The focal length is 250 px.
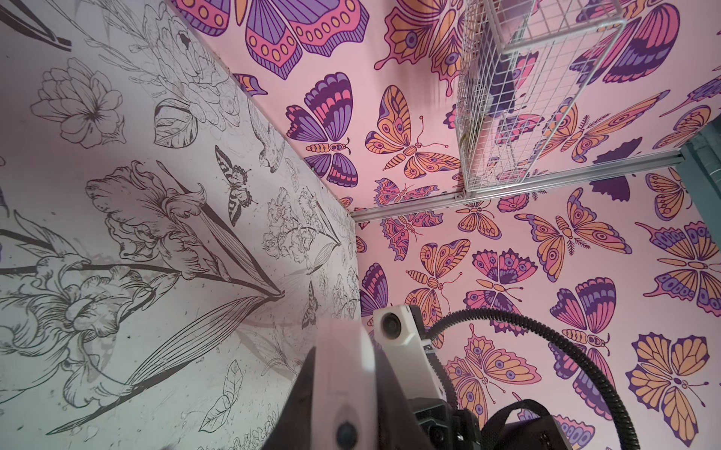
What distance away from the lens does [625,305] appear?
0.649 m

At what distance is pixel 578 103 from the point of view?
0.546 meters

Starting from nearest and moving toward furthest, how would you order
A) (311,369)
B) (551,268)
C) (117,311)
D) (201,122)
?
(311,369)
(117,311)
(201,122)
(551,268)

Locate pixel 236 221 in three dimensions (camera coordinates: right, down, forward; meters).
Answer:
(-0.145, 0.002, 0.335)

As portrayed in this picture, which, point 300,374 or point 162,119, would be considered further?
point 162,119

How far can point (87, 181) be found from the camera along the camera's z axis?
0.190 metres

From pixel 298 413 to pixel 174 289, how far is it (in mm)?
231

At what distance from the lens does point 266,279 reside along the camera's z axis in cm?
37.6

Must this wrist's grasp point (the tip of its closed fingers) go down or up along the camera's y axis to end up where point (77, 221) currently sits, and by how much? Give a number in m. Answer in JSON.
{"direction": "up", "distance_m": 0.050}

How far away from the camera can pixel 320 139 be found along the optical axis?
57.3 cm

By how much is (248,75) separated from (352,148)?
10.75 inches

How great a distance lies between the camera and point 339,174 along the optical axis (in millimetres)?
715

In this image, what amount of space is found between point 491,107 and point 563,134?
20.87 inches

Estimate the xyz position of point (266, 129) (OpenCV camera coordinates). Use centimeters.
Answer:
(-14.0, -14.9, 44.5)

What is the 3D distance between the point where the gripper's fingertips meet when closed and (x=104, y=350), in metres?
0.199

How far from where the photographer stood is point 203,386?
251mm

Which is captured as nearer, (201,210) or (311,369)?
(311,369)

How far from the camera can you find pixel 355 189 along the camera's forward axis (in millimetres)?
805

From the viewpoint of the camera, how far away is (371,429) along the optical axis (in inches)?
2.68

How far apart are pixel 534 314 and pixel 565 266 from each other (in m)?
0.155

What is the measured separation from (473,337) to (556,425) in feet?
1.964

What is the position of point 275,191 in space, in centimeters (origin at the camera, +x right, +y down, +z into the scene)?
(-12.2, -4.6, 43.9)

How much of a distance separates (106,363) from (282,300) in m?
0.237

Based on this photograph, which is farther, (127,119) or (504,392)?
(504,392)

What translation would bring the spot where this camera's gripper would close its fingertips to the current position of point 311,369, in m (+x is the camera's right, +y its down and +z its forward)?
(-0.010, -0.007, -0.015)

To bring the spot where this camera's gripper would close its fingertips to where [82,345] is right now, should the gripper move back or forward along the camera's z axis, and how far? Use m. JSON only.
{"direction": "forward", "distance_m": 0.078}

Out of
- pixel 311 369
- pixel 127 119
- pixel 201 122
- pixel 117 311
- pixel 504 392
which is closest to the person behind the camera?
pixel 311 369
